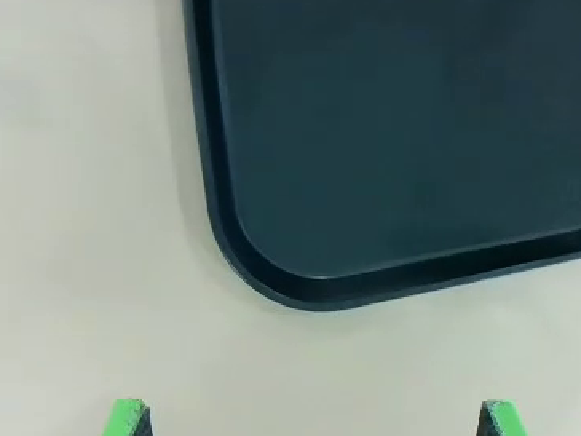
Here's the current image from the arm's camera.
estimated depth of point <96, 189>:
263 millimeters.
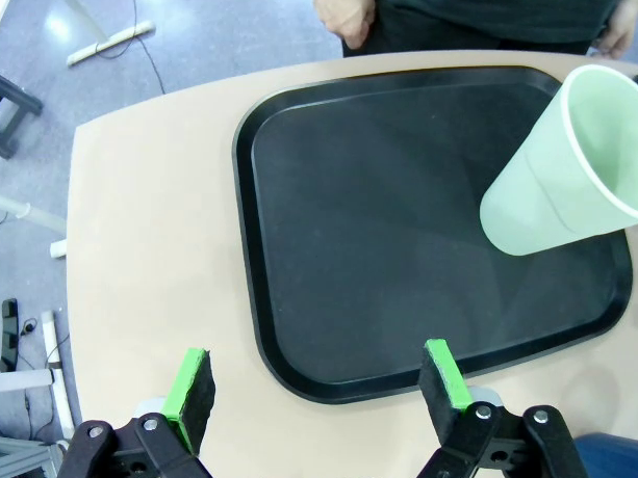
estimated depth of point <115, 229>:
313 millimeters.
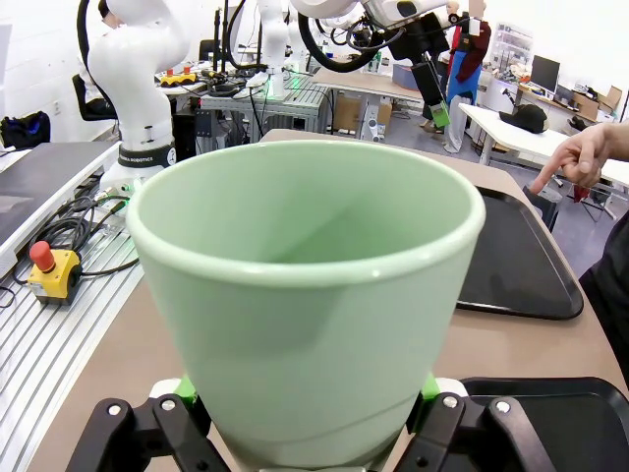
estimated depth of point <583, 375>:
305 millimeters.
